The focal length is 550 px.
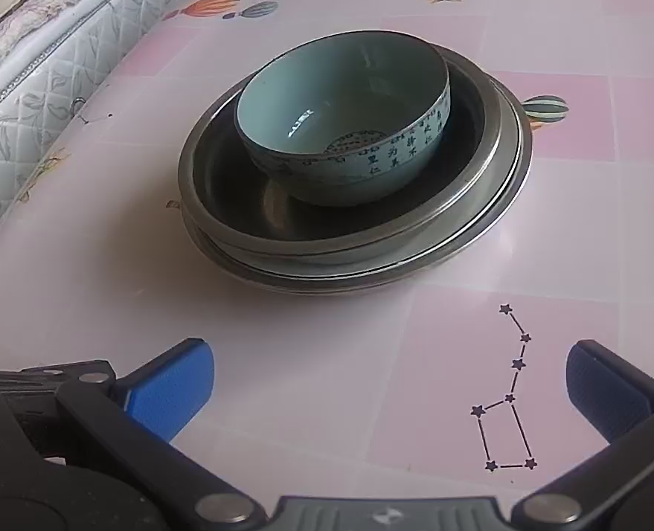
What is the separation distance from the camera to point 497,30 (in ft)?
1.380

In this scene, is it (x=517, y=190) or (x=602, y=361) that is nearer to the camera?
(x=602, y=361)

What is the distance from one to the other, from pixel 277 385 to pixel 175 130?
0.840 ft

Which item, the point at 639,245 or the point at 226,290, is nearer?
the point at 639,245

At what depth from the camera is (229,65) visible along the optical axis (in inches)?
18.97

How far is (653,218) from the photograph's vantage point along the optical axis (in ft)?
0.859

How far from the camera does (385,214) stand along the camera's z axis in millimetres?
277

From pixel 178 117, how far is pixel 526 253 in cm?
30.7

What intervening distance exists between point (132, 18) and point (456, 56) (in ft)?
2.697

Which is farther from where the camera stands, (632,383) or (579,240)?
(579,240)

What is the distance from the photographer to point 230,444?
24.4 cm

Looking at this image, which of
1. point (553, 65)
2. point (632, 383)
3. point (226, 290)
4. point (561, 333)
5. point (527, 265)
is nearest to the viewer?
point (632, 383)

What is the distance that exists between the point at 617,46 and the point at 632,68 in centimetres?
3.4

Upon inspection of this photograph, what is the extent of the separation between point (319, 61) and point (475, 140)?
115 mm

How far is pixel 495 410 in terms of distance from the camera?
8.78 inches

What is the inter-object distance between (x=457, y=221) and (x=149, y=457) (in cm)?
19.0

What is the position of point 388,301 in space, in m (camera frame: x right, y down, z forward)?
(0.030, 0.018, 0.274)

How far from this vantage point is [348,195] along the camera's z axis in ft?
0.882

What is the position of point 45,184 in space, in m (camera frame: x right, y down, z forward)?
(-0.241, -0.063, 0.427)

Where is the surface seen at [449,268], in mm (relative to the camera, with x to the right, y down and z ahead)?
(61, 2, 278)

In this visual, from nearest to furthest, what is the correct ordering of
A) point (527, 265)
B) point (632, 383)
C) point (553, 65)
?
1. point (632, 383)
2. point (527, 265)
3. point (553, 65)

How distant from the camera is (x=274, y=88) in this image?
12.32 inches

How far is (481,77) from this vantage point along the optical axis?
0.274m
